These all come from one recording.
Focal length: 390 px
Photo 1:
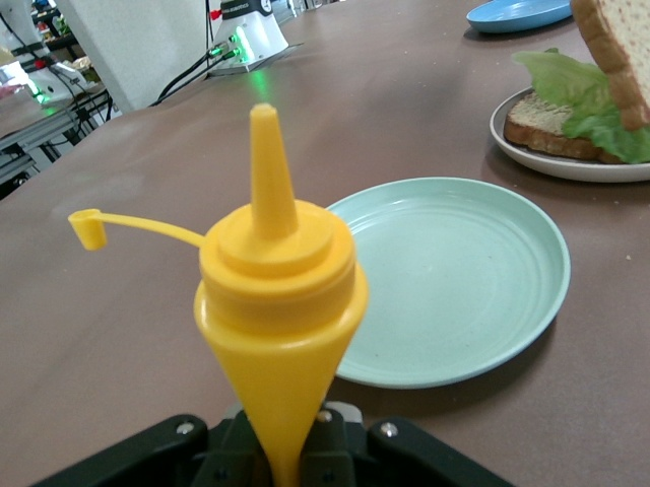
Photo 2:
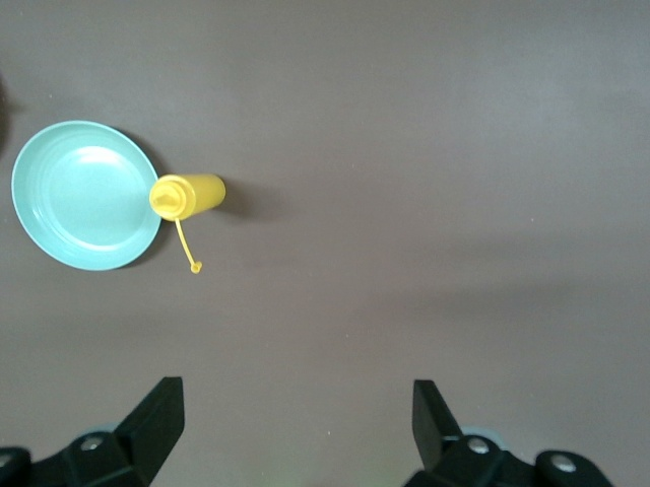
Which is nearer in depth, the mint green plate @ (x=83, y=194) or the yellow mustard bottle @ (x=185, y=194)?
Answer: yellow mustard bottle
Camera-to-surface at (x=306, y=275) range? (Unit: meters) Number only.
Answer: 0.57
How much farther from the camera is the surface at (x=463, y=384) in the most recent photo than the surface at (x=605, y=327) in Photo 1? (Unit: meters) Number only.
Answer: 0.39
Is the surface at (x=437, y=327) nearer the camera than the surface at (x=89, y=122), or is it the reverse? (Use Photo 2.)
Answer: surface at (x=89, y=122)
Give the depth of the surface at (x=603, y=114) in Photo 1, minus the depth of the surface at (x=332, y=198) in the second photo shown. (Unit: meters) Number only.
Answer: -0.23
